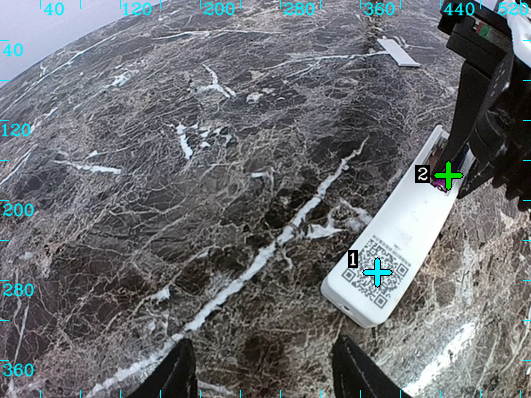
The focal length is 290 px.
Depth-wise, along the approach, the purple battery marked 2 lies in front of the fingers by 3.2 inches.
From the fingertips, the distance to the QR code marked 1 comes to 2.5 inches.
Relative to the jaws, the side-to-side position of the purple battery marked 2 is 4.5 inches right.
